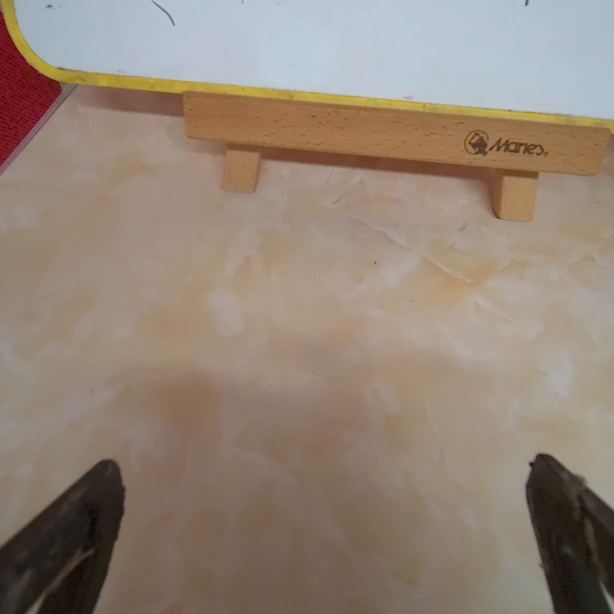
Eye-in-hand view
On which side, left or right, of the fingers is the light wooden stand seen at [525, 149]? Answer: Right.
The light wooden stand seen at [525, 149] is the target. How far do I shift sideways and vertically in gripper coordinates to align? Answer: Right: 9.3cm, up: 4.5cm.
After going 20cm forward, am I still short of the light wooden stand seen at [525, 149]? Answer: No.
